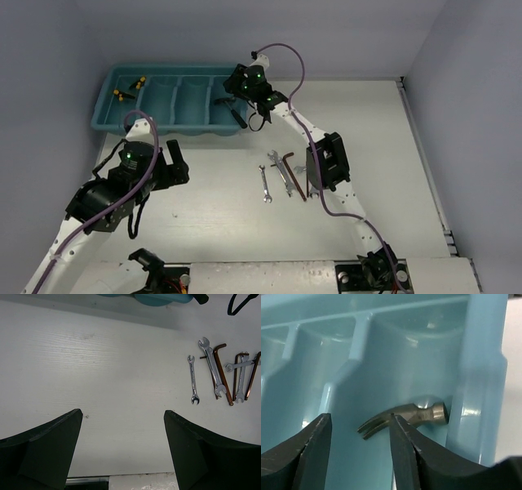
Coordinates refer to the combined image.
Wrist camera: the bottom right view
1. how far is the hand from the hammer near (413, 416) at the finger tips
No need to be exact. Use a full sentence.
The gap between the jaw tips and the hammer near (413, 416) is about 0.09 m.
2. For the teal tray near (490, 320), what's the left/right correction for the gripper? No need to be exact. Use a full sentence.
The TCP must translate sideways to align with the teal tray near (490, 320), by 0.07 m right.
3. Along the gripper's pointing direction, would the teal tray near (490, 320) lie beyond a 0.018 m advance? Answer yes or no.
Yes
